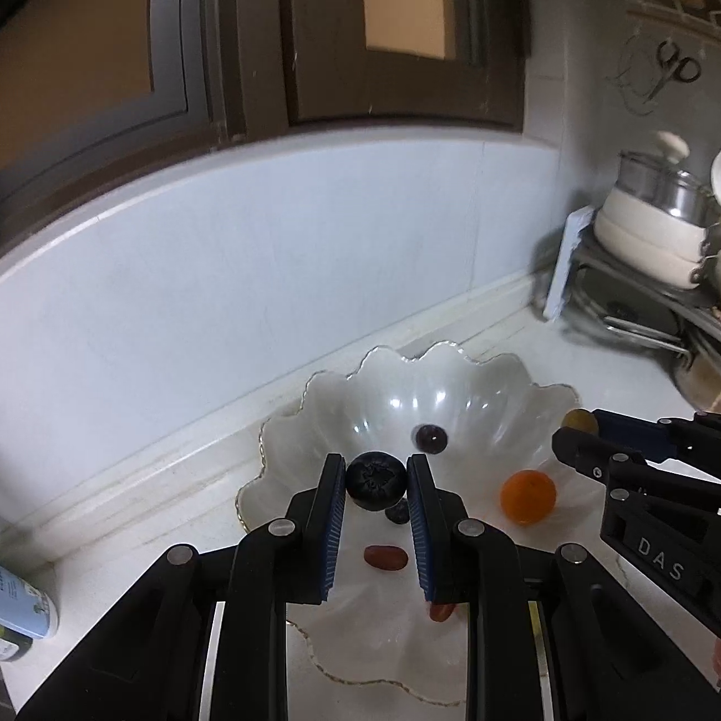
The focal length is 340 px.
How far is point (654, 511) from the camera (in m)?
0.08
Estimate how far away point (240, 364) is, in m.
0.26
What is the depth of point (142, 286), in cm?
17.8
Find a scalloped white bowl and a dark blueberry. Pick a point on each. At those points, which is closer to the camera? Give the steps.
Scalloped white bowl: pixel (374, 631), depth: about 17.7 cm
Dark blueberry: pixel (374, 476), depth: about 11.6 cm
Compare the depths: 11.6 < 17.7
Closer to the camera: dark blueberry
